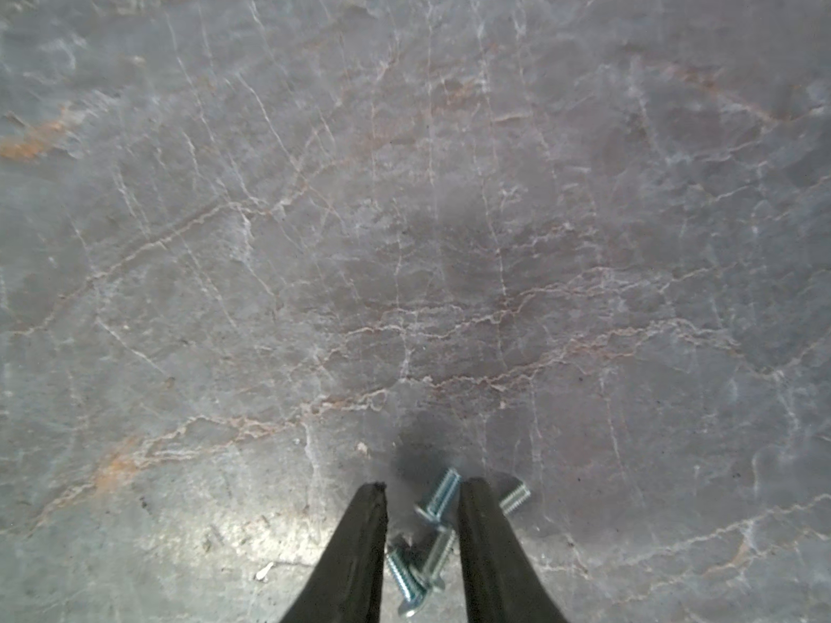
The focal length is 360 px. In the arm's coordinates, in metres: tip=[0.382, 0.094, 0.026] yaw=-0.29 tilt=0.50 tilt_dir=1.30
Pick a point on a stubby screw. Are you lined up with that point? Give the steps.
Stubby screw: at (428, 573)
Going straight down, the gripper lands at: (424, 485)
Error right in the picture ≈ 0.001 m
Error up in the picture ≈ -0.026 m
Picture right, in the arm's axes = (cos(yaw), sin(yaw)) = (cos(-0.29), sin(-0.29)) = (0.958, -0.286)
Picture up, in the arm's axes = (-sin(yaw), cos(yaw)) = (0.286, 0.958)
Move = error right × picture right + error up × picture up = 0.001 × (0.958, -0.286) + (-0.026) × (0.286, 0.958) = (-0.006, -0.025) m
New position = tip + move = (0.382, 0.094) + (-0.006, -0.025) = (0.376, 0.069) m
Distance to move = √((-0.006)² + (-0.025)²) = 0.026 m
Lined up (within 0.02 m)? 0.026 ≥ 0.02, so no
